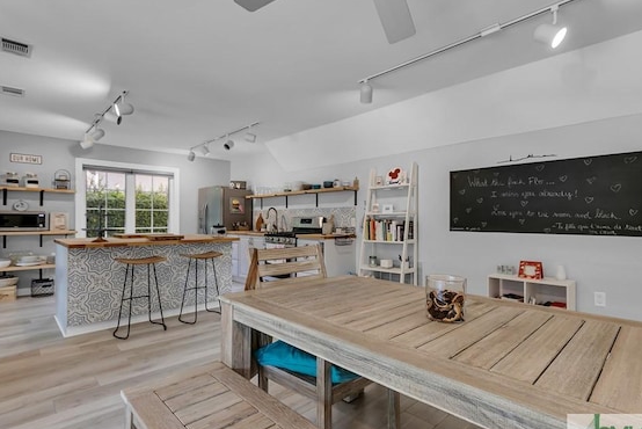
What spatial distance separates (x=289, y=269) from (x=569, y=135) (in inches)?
124

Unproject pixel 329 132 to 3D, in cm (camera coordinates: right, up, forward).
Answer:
(12, 121, 514)

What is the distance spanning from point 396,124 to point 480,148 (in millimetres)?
1034

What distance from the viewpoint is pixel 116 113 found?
3616 mm

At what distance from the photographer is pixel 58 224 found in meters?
5.44

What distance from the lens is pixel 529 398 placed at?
0.76 m

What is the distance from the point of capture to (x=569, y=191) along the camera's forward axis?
133 inches

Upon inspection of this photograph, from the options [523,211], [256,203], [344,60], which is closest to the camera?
[344,60]

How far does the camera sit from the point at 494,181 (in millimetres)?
3869

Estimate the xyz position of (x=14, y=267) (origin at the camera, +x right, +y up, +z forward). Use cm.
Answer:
(-436, -75, 482)

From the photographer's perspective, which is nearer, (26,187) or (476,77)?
(476,77)

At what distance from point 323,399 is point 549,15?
2.74 meters

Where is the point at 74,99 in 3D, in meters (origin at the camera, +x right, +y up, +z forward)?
(-2.74, 1.28, 3.79)

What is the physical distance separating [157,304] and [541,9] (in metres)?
4.43

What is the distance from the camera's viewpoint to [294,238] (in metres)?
5.29

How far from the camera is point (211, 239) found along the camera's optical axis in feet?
14.0

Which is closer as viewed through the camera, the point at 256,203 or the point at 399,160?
the point at 399,160

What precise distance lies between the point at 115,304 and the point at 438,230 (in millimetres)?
3840

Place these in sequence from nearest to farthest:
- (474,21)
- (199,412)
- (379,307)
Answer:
(199,412)
(379,307)
(474,21)

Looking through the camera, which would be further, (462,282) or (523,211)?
(523,211)

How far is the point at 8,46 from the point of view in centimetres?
263

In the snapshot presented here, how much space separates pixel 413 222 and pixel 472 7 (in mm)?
2719

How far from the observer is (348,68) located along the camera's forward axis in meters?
3.15
